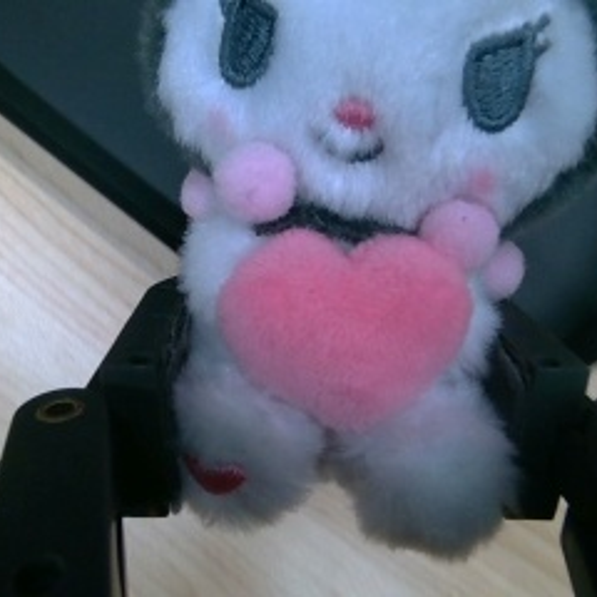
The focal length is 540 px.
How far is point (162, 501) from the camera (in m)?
0.070
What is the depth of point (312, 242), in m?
0.061
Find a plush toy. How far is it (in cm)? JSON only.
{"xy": [384, 120], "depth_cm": 5.8}
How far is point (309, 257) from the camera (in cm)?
6.0
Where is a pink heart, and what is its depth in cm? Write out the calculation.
Location: (344, 322)
Opposite edges: (249, 259), (442, 372)
Apparent size = sqrt((442 - 249)**2 + (372 - 259)**2) = 224 px
Physical size ~ 2.6 cm
Depth = focal length * physical size / apparent size = 540 * 2.6 / 224 = 6.3 cm
